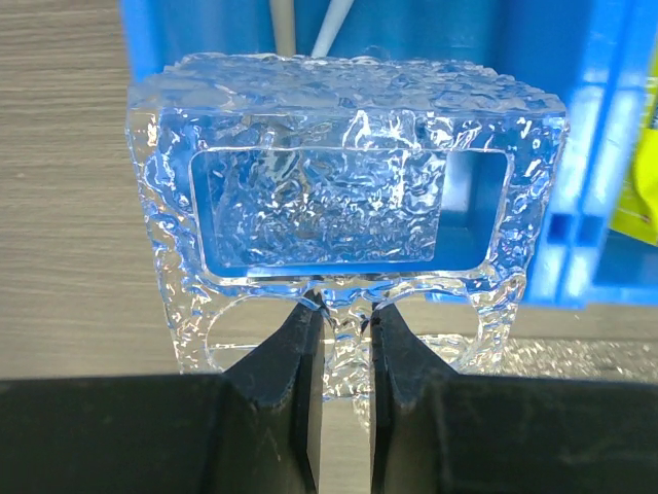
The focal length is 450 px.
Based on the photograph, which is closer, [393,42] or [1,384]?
[1,384]

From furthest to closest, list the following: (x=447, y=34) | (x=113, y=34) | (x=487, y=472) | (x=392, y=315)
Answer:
(x=113, y=34) > (x=447, y=34) > (x=392, y=315) > (x=487, y=472)

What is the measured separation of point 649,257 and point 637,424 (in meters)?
0.259

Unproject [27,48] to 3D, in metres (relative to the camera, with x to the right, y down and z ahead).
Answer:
(-0.172, -0.113, 0.262)

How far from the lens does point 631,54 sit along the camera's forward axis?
0.410 ft

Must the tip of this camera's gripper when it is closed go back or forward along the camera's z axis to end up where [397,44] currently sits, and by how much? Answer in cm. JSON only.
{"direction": "forward", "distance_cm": 8.3}

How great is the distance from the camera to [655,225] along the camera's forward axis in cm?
21.3

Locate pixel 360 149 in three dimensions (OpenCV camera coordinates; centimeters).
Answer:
(0.7, -2.2, 9.9)

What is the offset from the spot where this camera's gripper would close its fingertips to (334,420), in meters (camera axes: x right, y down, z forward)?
(0.000, 0.120, 0.205)

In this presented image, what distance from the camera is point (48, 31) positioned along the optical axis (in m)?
0.256

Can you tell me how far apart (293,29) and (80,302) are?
0.816 feet

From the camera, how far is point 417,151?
10.0cm

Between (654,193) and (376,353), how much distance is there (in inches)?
7.78

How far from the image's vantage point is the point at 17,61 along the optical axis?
266 mm

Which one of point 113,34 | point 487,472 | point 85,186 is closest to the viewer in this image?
point 487,472

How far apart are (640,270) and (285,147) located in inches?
8.71

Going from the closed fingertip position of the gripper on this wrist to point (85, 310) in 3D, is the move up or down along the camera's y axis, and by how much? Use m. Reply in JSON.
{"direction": "down", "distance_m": 0.028}

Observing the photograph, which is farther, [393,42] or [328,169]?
[393,42]

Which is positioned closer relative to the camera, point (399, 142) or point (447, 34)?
point (399, 142)

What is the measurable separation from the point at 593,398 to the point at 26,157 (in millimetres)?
342

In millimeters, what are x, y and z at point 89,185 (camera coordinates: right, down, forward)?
(-154, -39, 293)

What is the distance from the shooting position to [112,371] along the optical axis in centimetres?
36.1

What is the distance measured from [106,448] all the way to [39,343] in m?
0.395

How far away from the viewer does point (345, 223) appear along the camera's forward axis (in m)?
0.110

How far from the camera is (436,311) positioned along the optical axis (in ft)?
0.977

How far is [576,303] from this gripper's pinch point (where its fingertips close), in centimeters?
8.8

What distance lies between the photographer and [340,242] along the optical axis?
11.3cm
